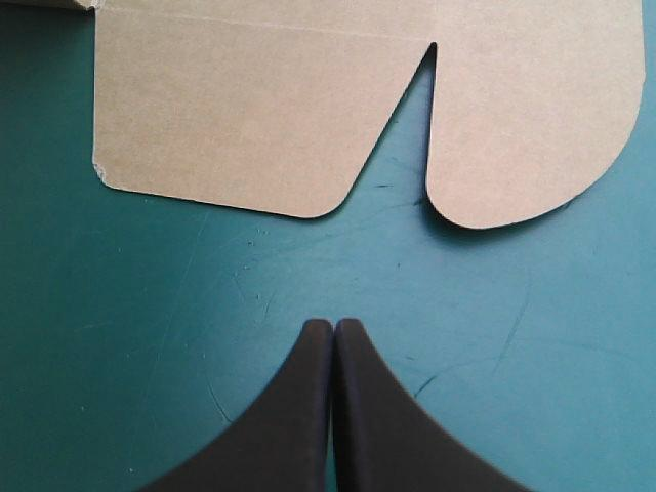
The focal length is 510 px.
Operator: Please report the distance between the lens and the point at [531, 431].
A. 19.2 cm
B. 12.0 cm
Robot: A.
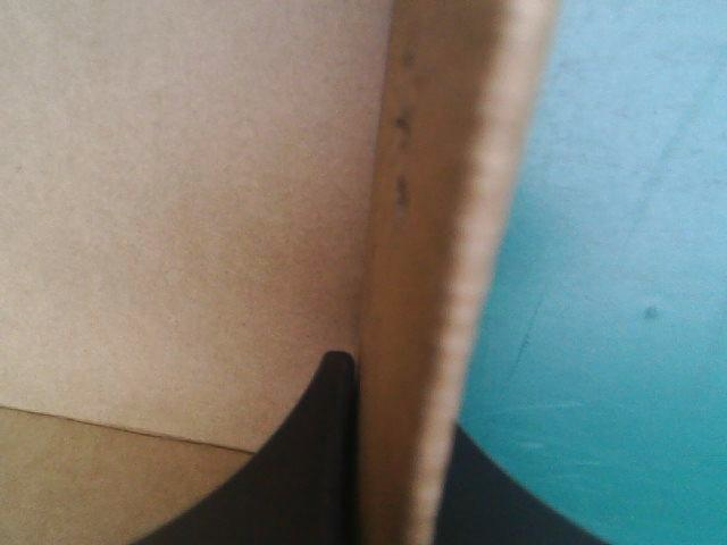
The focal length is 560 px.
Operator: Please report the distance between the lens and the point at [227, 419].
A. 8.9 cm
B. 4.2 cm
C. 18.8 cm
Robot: C.
